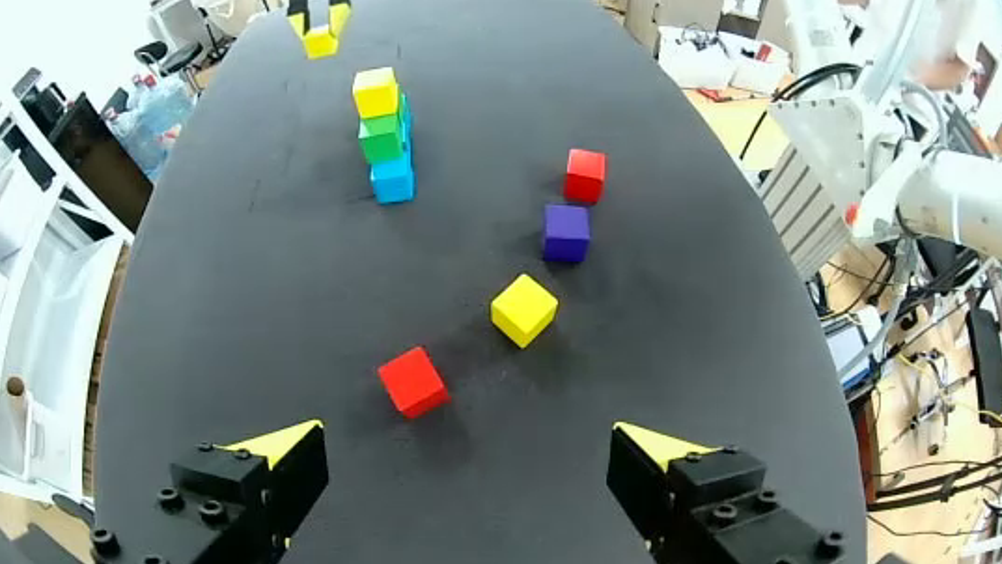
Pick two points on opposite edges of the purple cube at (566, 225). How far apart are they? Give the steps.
True size ≈ 3.9 cm
Endpoints: (566, 206), (566, 260)
Size in pixels = 260 − 206 = 54 px
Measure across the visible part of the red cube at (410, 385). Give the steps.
True size ≈ 3.1 cm
Endpoints: (390, 397), (436, 371)
Size in pixels = √((436 − 390)² + (397 − 371)²) = 53 px
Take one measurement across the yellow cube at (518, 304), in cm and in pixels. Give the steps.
True size ≈ 3.4 cm
Endpoints: (503, 289), (542, 327)
Size in pixels = √((542 − 503)² + (327 − 289)²) = 54 px
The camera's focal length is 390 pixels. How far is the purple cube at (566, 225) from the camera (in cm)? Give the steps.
Depth = focal length × true size ÷ size in pixels = 390 × 3.9 ÷ 54 = 28.2 cm
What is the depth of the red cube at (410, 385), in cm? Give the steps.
Depth = focal length × true size ÷ size in pixels = 390 × 3.1 ÷ 53 = 22.8 cm
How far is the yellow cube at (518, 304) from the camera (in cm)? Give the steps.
Depth = focal length × true size ÷ size in pixels = 390 × 3.4 ÷ 54 = 24.6 cm
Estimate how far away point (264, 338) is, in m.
0.273
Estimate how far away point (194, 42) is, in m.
1.652
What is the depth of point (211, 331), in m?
0.279
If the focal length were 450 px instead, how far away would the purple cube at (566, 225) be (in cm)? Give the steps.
Depth = focal length × true size ÷ size in pixels = 450 × 3.9 ÷ 54 = 32.5 cm
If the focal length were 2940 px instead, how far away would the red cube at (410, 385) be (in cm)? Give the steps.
Depth = focal length × true size ÷ size in pixels = 2940 × 3.1 ÷ 53 = 172.0 cm
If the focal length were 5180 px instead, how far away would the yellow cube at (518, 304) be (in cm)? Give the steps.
Depth = focal length × true size ÷ size in pixels = 5180 × 3.4 ÷ 54 = 326.1 cm
